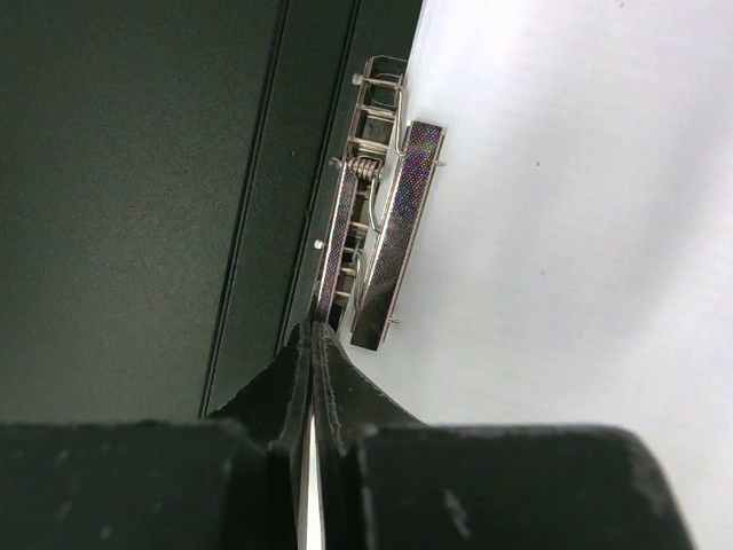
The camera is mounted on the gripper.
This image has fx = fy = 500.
The surface at (406, 181) appears at a camera distance of 14.7 centimeters.
A string stretched from the surface at (219, 67) to the surface at (207, 336) would measure 8.3 centimeters.
The surface at (228, 240) appears at a camera distance of 15.1 centimeters.
The surface at (207, 336) sits 15.7 centimeters from the camera.
